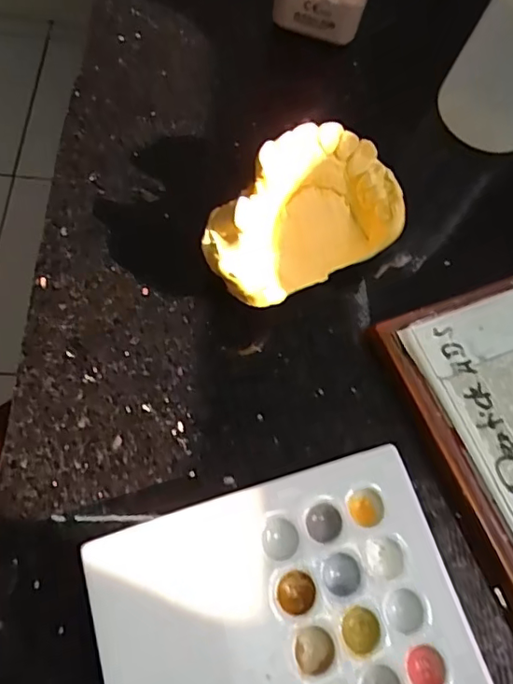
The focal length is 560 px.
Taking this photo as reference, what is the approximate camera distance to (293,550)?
0.160 m

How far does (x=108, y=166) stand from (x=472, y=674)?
0.654 feet

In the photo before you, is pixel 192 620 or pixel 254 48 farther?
pixel 254 48

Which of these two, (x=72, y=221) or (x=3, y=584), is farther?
(x=72, y=221)

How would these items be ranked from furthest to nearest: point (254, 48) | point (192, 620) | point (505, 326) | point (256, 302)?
point (254, 48)
point (505, 326)
point (256, 302)
point (192, 620)

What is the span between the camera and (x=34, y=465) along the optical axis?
0.168 metres

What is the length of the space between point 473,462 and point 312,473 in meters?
0.052

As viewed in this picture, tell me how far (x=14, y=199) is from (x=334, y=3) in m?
1.097

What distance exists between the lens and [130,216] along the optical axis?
20.3 cm

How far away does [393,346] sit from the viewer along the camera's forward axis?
0.629 feet

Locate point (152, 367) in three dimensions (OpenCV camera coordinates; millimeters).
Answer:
(-34, 8, 184)

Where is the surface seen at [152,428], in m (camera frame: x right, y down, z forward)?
(-0.032, 0.026, 0.177)

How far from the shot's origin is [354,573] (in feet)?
0.528

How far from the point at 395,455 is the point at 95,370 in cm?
9.7

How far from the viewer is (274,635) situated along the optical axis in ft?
0.497

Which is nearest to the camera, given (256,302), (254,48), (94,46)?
(256,302)

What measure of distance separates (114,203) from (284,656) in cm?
15.4

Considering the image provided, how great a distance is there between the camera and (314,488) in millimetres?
167

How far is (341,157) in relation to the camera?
0.629 ft

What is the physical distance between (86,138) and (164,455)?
0.126m

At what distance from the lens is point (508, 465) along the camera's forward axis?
175 mm

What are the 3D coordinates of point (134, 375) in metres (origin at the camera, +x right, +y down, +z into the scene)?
(-0.039, 0.010, 0.182)

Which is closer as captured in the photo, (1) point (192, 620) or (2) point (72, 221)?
(1) point (192, 620)
